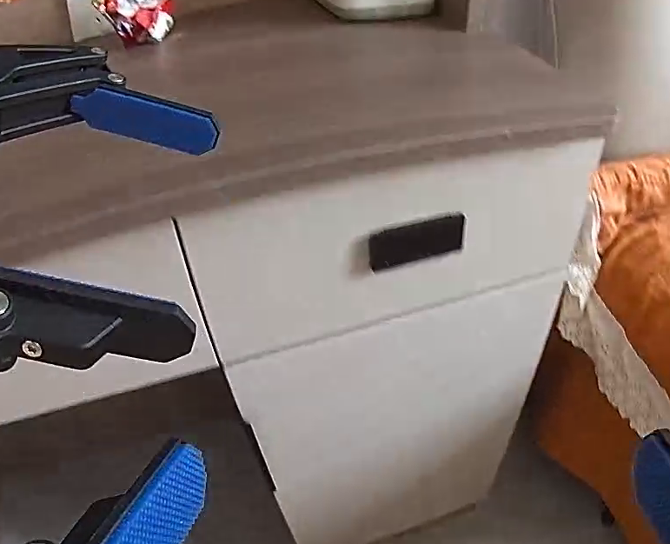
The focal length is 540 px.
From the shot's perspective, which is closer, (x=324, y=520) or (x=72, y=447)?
(x=324, y=520)

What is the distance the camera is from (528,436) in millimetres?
999

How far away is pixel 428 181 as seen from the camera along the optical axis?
35.5cm

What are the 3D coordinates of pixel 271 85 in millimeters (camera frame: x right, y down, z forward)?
(-51, -142, 390)

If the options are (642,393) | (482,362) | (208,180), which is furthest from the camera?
(642,393)

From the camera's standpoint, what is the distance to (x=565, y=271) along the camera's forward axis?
0.476m

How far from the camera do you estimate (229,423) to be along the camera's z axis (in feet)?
3.503

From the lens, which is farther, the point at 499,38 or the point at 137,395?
the point at 137,395

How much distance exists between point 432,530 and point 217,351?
67.4 centimetres

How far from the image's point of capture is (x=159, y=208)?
28.6cm

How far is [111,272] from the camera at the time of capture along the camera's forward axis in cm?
31.9

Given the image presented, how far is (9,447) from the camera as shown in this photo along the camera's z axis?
1.004 m

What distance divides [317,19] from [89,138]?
0.957ft

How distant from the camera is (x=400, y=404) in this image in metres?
0.528

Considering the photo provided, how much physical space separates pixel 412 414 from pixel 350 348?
6.04 inches

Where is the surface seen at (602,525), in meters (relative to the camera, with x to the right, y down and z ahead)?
(0.493, 0.483, 0.832)

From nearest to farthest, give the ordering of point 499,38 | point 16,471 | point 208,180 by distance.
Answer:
point 208,180
point 499,38
point 16,471

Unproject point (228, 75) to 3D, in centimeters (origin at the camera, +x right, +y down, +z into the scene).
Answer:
(-9.2, -16.1, 41.4)

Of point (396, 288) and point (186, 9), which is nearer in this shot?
point (396, 288)

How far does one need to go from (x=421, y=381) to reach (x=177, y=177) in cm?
32.4

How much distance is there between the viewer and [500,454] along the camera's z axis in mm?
714

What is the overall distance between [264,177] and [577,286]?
508mm

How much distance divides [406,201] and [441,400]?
10.70 inches
